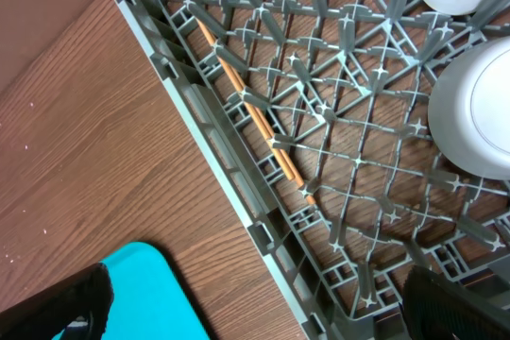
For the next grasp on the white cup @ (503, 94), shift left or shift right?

right

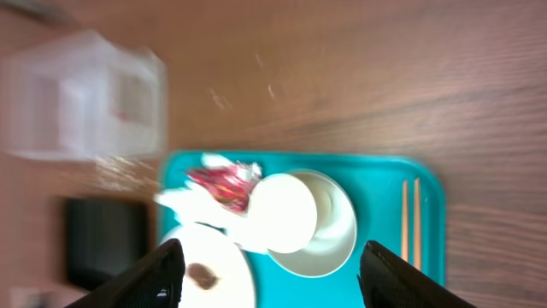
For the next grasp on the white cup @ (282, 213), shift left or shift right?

right

